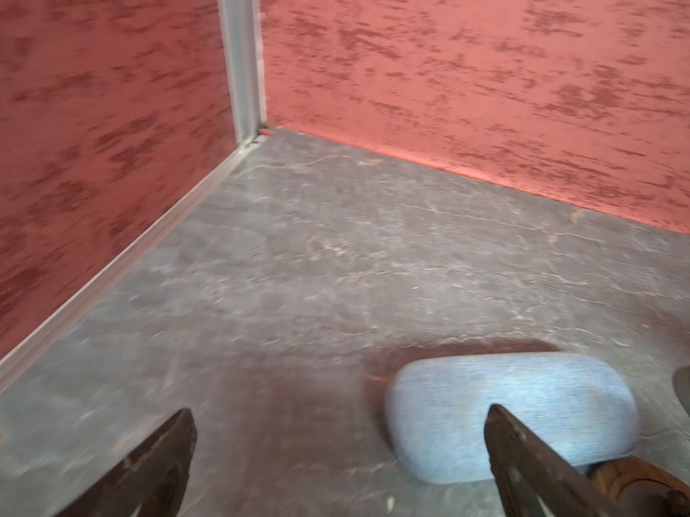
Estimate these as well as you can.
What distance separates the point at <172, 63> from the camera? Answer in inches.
About 12.2 inches.
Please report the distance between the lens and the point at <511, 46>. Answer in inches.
About 13.1 inches from the camera.
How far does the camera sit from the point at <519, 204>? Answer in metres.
0.377 metres.
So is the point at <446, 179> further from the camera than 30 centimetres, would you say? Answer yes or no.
yes
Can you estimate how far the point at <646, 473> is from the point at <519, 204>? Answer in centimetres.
I'd say 27.3 centimetres.
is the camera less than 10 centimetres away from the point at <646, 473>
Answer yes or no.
no
